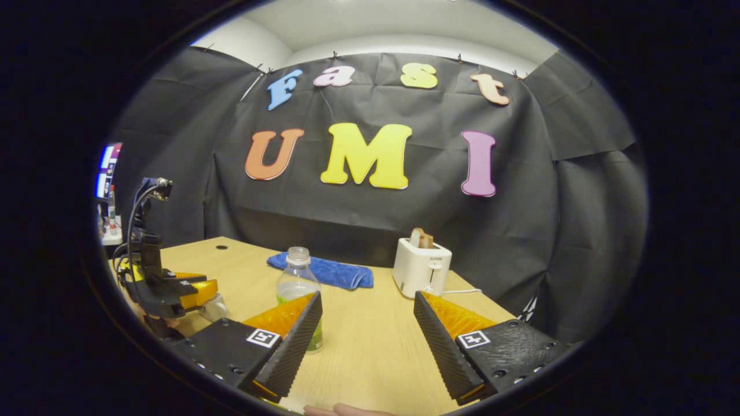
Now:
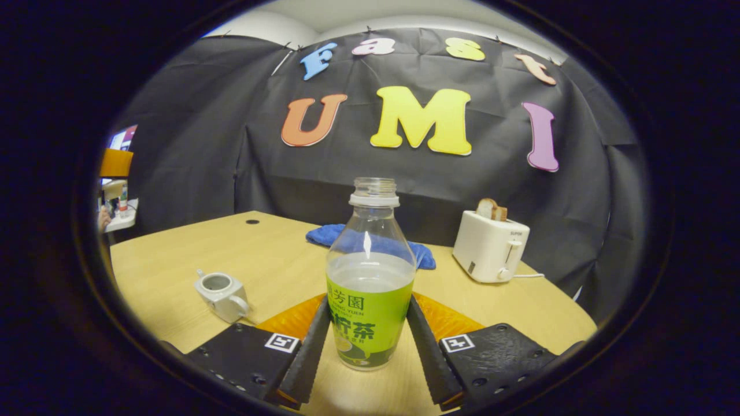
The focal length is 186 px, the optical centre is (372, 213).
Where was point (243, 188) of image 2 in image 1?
[212, 214]
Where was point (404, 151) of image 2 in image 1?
[349, 186]
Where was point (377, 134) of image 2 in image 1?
[326, 171]
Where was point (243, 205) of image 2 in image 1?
[212, 231]
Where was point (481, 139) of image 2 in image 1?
[419, 172]
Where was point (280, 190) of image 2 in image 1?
[244, 219]
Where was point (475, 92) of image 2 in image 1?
[418, 125]
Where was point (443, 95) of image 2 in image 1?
[387, 130]
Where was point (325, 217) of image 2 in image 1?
[282, 244]
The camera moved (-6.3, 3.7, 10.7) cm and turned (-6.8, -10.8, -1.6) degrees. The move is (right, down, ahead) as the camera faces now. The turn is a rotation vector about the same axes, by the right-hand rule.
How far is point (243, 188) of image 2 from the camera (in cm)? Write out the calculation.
Same point in image 1: (212, 214)
Lens distortion: too large to triangulate
Depth by eye ≈ 85.0 cm
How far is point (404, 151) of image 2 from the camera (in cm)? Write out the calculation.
Same point in image 1: (349, 186)
Lens distortion: too large to triangulate
Depth by eye ≈ 59.3 cm
